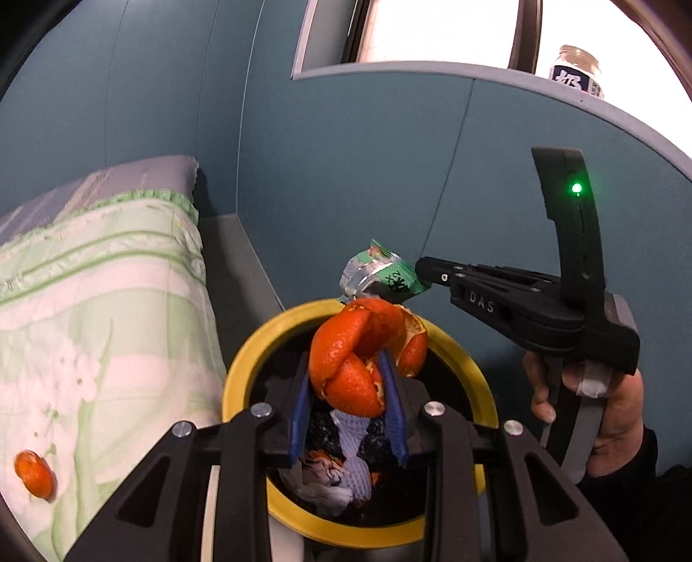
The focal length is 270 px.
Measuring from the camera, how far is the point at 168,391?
0.699 feet

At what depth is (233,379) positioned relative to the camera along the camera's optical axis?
8.36 inches

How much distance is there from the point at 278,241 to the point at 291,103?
0.51 meters

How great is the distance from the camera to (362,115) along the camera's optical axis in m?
0.44

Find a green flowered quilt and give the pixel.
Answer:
(99, 311)

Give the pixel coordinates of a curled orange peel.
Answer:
(363, 359)

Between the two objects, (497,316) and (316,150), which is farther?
(316,150)

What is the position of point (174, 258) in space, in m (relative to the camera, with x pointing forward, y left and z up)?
(0.393, 0.300, 0.063)

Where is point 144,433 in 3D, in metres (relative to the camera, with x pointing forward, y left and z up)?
(0.164, 0.183, -0.127)

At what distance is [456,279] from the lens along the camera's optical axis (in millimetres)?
155

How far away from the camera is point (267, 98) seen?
33.44 inches

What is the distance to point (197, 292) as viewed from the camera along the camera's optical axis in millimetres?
390

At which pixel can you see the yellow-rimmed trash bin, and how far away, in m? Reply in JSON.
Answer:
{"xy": [245, 367], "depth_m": 0.227}

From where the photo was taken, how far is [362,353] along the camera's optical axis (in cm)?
11.6

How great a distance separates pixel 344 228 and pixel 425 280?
390mm

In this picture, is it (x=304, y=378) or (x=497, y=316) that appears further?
(x=497, y=316)

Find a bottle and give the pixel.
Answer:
(577, 71)

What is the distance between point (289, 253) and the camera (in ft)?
2.96

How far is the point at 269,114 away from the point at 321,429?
1.09 m

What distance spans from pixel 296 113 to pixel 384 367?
2.729ft

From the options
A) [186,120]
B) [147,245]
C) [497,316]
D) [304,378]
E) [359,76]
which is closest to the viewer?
[304,378]
